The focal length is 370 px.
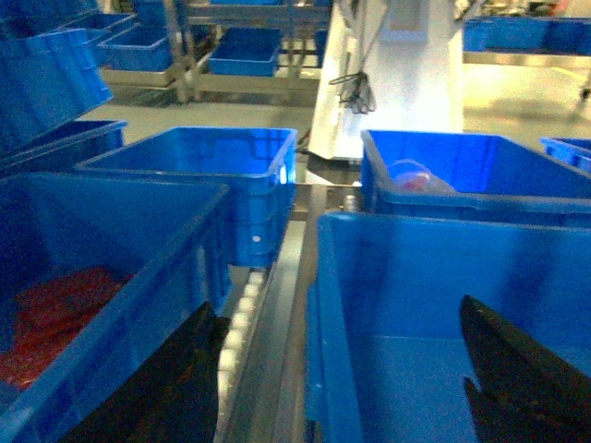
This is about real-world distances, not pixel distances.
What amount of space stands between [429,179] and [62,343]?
63.2 cm

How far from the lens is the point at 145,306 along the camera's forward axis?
285 millimetres

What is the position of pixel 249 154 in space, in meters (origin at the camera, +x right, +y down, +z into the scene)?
(-0.135, -0.188, 0.929)

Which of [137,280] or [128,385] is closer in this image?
[128,385]

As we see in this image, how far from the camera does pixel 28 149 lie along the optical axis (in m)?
0.715

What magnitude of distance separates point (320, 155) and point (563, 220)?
88.1 centimetres

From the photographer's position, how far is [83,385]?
8.27 inches

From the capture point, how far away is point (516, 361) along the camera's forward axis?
0.076m

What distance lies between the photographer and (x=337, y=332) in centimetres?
22.3

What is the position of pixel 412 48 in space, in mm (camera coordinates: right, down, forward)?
(323, -545, 1112)

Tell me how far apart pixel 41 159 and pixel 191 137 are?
0.328 meters

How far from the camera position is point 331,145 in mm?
1229

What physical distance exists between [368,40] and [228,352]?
3.283ft

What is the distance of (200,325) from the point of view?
8.6 cm

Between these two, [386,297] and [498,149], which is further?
[498,149]

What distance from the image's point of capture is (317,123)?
4.231ft

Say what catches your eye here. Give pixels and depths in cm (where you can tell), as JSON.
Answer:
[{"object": "blue bin", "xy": [462, 170], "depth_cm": 91.2}, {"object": "coiled black cable", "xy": [359, 88]}, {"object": "roller track", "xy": [245, 323], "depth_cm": 52.8}, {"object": "white column", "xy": [388, 75]}]
